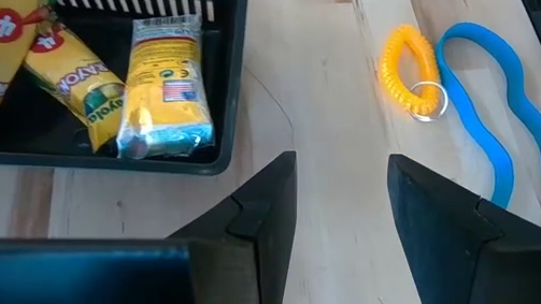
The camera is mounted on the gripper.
[request] To widen the gap between the blue strip and the yellow packet @ <166, 128>, which way in the picture should the blue strip be slid, right or left?
[reply] right
[request] For someone facing the camera, would it be right to tell them the blue strip is on their left compared to the yellow packet @ <166, 128>?
[reply] yes
[request] Which wording, closer to or farther from, turns 'the yellow packet @ <166, 128> is ___ the lens than the blue strip' into a correct statement?
[reply] closer to
[request] Discarding the one that sits lower in the picture, which of the yellow packet @ <166, 128> or the blue strip is kept?
[reply] the blue strip
